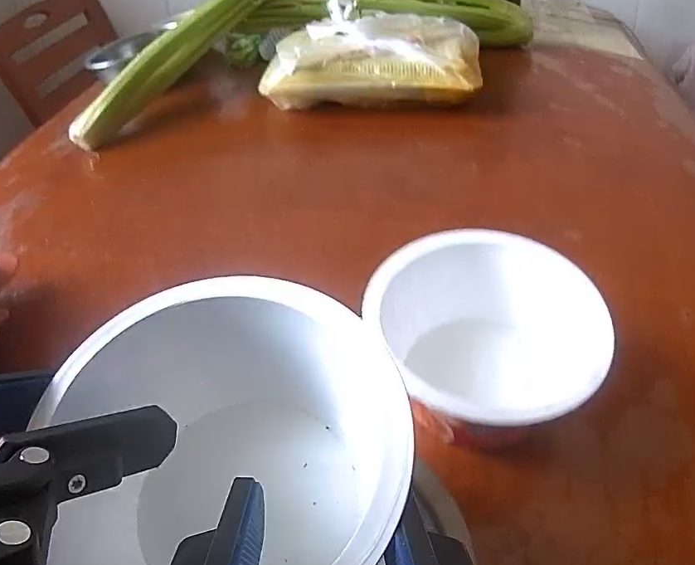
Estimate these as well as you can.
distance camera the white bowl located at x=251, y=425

15.7 cm

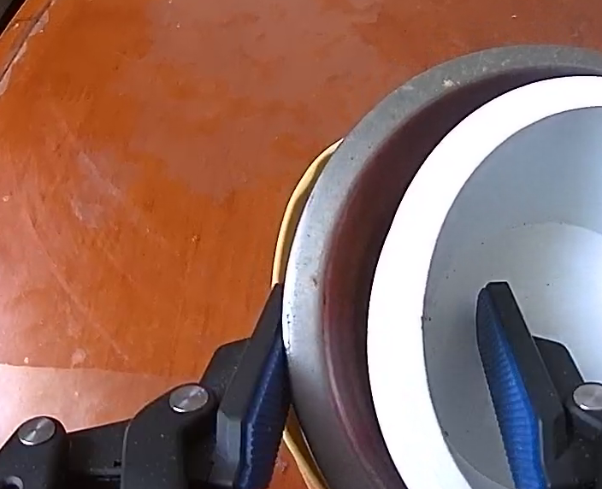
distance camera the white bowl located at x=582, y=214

12.8 cm

